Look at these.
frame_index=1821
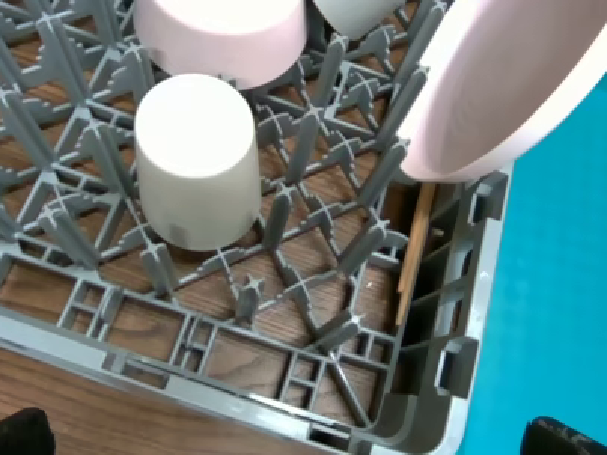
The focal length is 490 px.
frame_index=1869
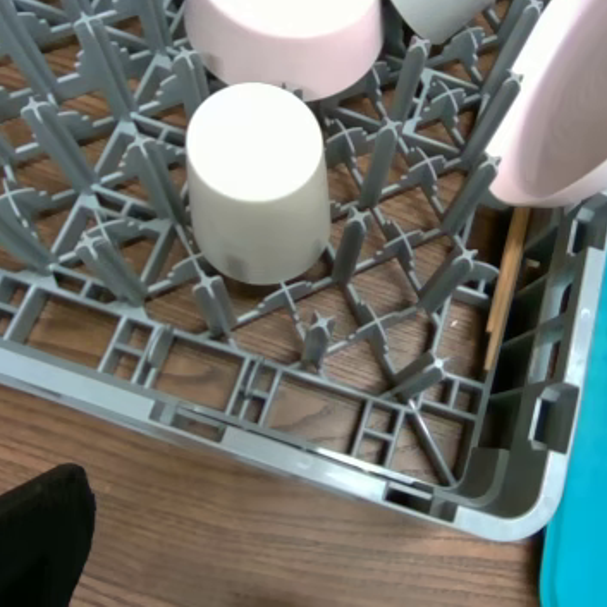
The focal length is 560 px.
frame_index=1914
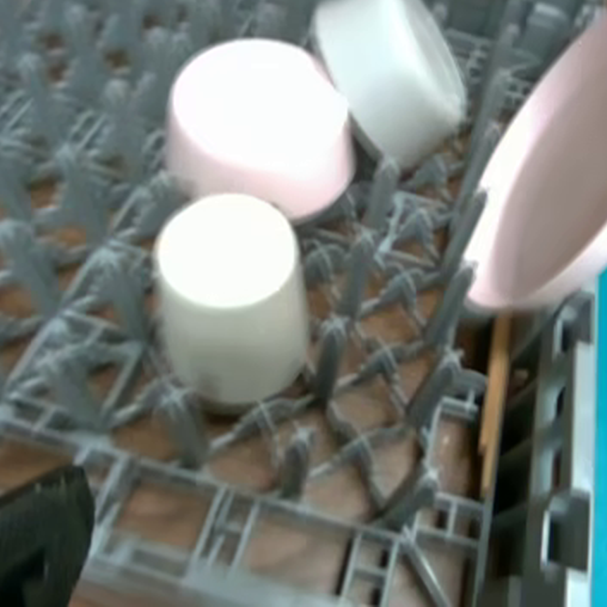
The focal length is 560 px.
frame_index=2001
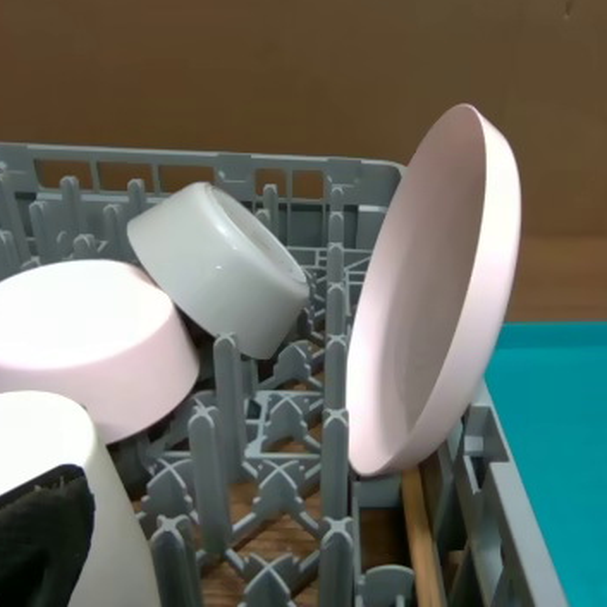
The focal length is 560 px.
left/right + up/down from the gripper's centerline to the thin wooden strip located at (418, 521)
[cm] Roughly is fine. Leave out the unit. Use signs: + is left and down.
[-3, 13]
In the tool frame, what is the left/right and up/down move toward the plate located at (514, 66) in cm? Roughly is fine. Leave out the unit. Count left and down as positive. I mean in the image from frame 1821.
[-14, -5]
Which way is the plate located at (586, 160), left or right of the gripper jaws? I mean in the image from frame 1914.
right
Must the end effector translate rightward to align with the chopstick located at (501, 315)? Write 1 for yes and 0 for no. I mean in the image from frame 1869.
1
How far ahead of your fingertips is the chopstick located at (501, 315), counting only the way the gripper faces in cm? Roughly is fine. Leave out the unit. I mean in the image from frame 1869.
22
